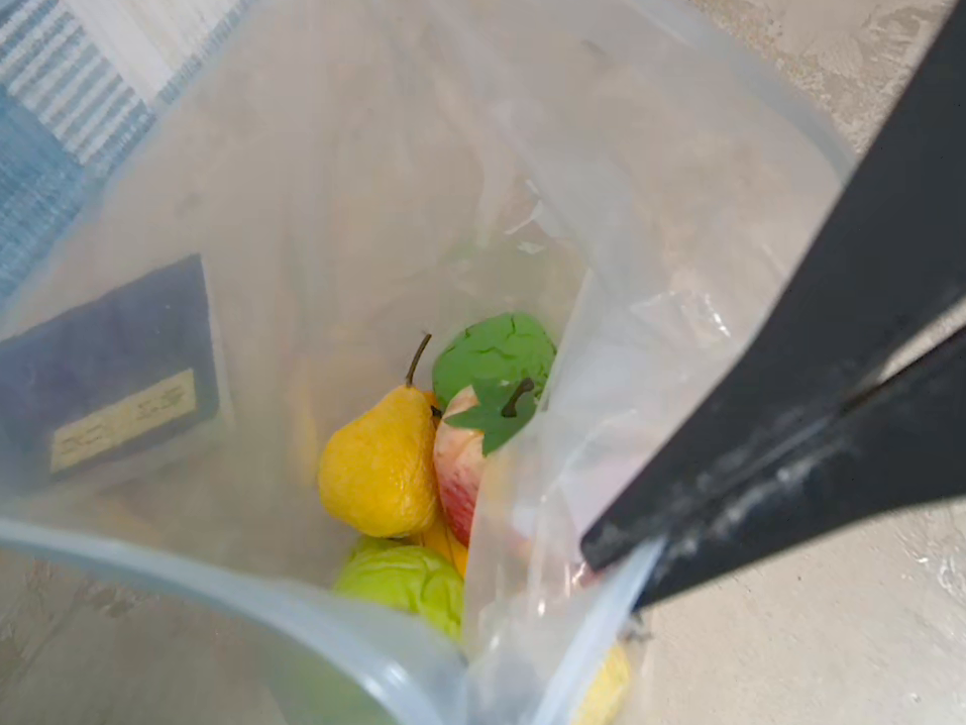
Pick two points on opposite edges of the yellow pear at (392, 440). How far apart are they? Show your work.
True span: about 4.7 cm
Edge pixels: (327, 442), (433, 440)
Span in pixels = sqrt((433 - 327)^2 + (442 - 440)^2) = 106 px
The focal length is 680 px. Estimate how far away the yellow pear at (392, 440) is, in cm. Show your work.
Distance from the camera = focal length * true span / span in pixels = 680 * 4.7 / 106 = 30.2 cm
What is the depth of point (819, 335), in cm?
6.7
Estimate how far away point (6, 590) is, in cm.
38.8
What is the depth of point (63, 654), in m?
0.36
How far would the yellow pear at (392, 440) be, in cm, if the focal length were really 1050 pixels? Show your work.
Distance from the camera = focal length * true span / span in pixels = 1050 * 4.7 / 106 = 46.6 cm
